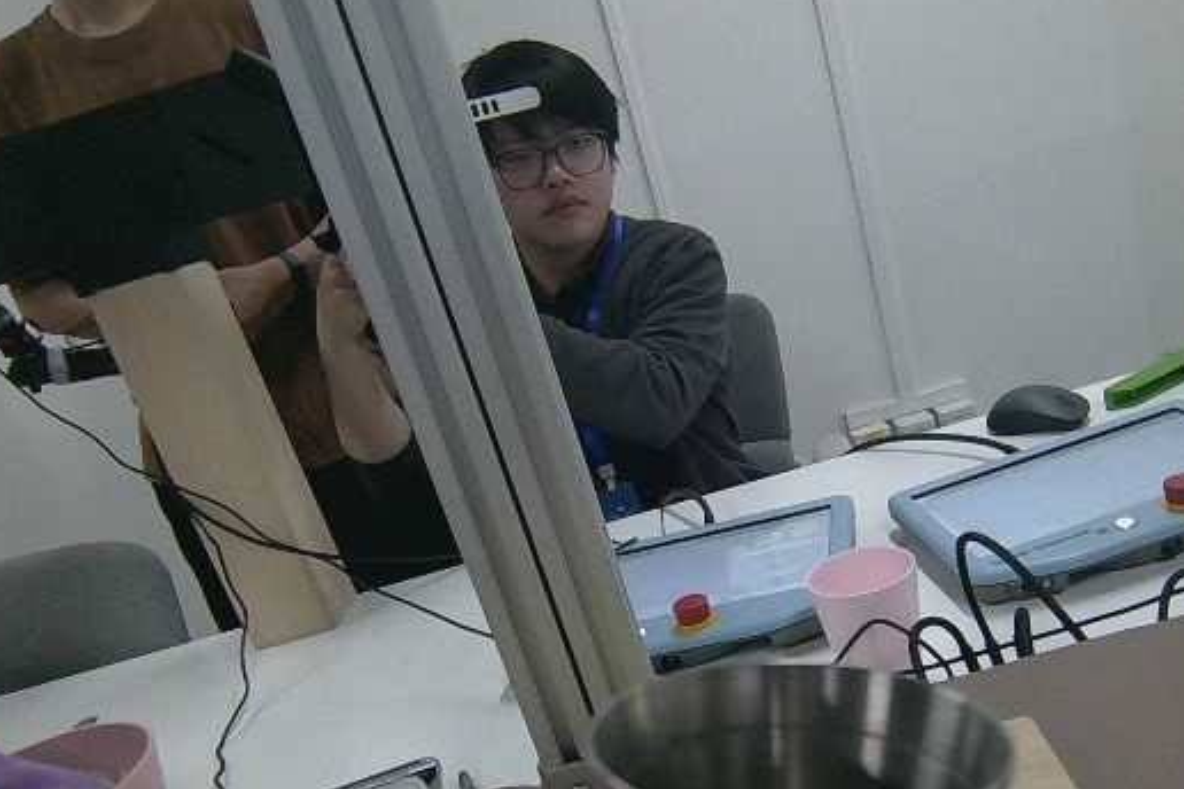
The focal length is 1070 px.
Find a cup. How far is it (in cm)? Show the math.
Pixel: (863, 583)
Opposite edges: (815, 608), (918, 608)
Size in the image = 918 - 815 = 103 px
Physical size ≈ 6.9 cm
Distance from the camera = focal length × physical size / size in the image = 1070 × 6.9 / 103 = 71.7 cm
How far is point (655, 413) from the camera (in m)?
1.207
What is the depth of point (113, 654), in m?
1.272
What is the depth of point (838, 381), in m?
2.443
